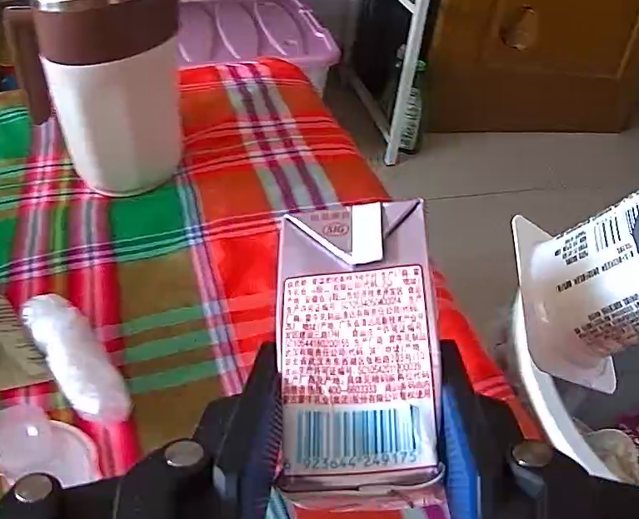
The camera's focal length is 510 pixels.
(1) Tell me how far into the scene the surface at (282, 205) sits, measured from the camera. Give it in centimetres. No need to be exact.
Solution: 30
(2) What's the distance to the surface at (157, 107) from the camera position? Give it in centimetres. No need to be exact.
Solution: 27
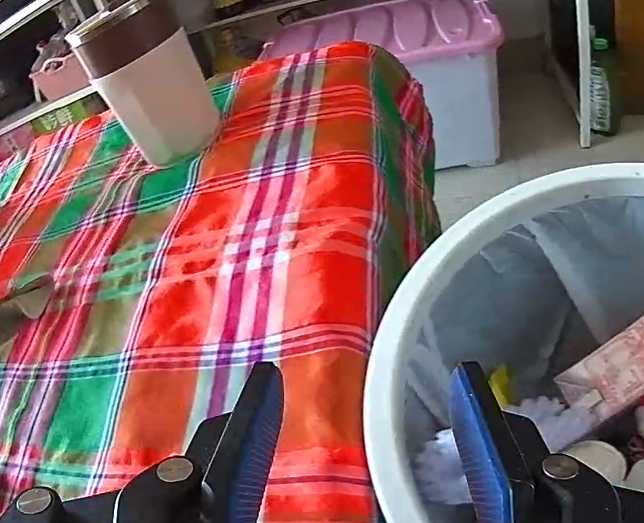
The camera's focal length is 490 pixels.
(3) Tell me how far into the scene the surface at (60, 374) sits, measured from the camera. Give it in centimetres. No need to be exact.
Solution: 25
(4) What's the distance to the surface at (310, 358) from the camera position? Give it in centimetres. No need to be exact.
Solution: 21
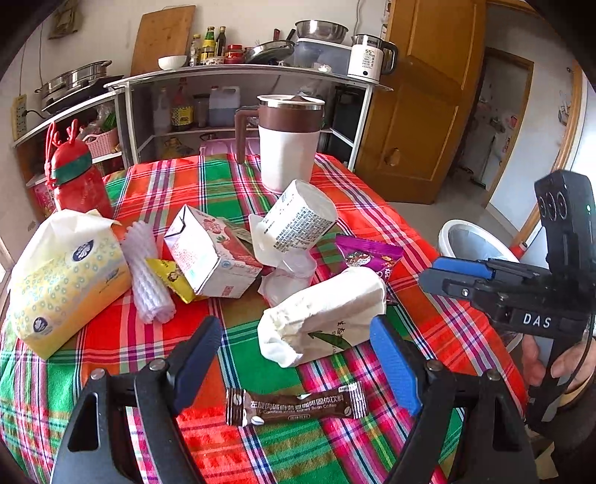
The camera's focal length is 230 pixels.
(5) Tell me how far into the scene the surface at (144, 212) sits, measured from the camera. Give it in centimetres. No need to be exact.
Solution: 25
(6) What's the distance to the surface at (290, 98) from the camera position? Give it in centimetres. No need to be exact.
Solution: 27
